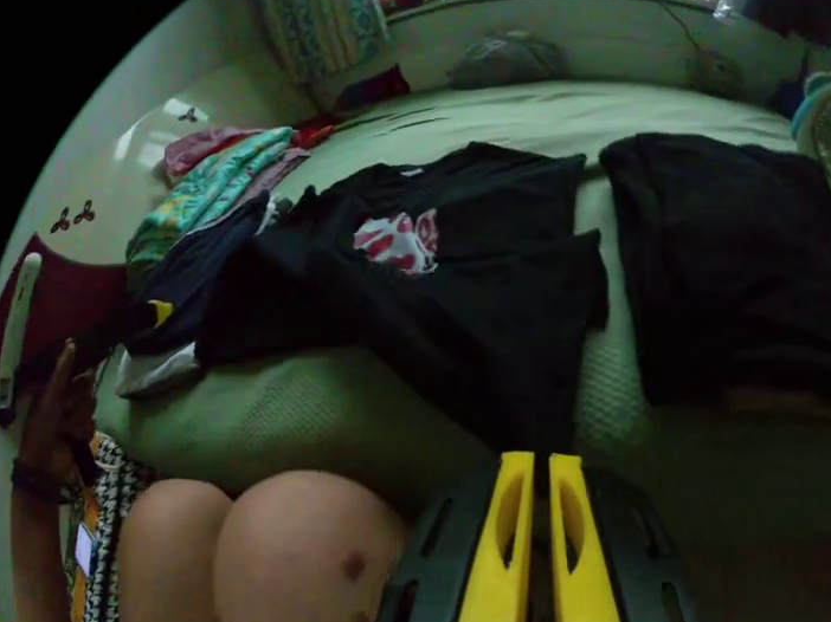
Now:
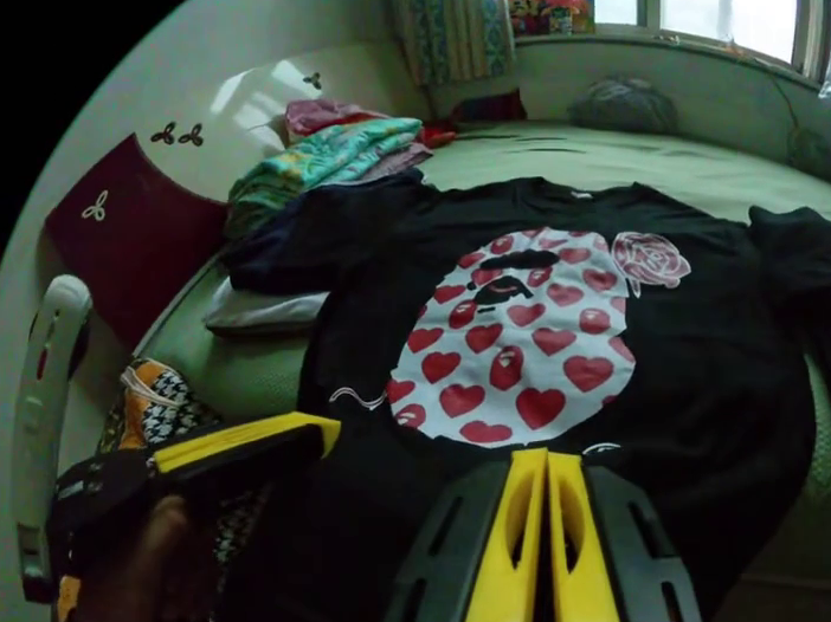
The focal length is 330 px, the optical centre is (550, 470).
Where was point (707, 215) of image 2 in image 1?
[544, 158]
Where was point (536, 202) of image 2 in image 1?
[370, 193]
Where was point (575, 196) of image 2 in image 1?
[407, 175]
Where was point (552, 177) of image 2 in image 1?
[393, 160]
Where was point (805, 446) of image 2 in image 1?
[592, 400]
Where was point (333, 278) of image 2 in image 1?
[200, 326]
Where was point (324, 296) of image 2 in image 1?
[195, 345]
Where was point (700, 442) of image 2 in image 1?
[457, 422]
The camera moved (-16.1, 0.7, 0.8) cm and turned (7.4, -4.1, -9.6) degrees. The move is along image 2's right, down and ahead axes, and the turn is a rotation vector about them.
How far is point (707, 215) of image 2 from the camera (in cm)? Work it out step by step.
In image 1: (544, 158)
Lens distortion: too large to triangulate
Depth ≈ 41.3 cm
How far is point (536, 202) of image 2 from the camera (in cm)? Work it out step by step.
In image 1: (370, 193)
Lens distortion: too large to triangulate
Depth ≈ 43.5 cm
